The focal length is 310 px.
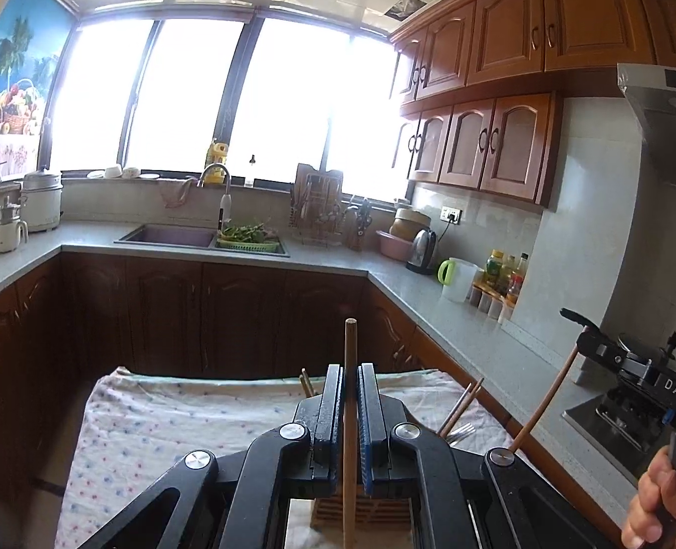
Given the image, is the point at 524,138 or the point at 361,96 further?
the point at 361,96

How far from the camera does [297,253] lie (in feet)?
4.65

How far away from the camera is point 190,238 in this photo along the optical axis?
1.47 meters

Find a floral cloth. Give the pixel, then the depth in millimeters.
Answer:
(162,427), 395 millimeters

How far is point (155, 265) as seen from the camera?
110.5 cm

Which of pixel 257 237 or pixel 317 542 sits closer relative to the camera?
pixel 317 542

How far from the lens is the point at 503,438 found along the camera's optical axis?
503 millimetres

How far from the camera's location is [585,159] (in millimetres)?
678

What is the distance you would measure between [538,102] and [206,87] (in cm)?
178.4

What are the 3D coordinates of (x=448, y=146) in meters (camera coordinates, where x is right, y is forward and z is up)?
(0.512, 1.295, 0.606)

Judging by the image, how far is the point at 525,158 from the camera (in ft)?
2.89

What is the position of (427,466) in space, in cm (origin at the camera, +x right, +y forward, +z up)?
(2.1, 6.1, -4.6)

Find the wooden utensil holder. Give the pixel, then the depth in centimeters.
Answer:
(362,510), 28.3 centimeters

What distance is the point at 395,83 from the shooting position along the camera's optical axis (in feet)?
5.27

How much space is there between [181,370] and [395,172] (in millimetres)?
1614

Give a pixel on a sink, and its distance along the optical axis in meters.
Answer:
(172, 236), 1.461 meters

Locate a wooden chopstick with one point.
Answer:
[350,346]

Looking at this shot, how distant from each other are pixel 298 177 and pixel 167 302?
36.80 inches

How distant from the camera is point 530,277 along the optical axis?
89.8 cm

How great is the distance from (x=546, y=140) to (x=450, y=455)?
109.0 cm

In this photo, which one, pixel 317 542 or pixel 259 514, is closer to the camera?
pixel 259 514

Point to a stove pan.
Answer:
(643,348)
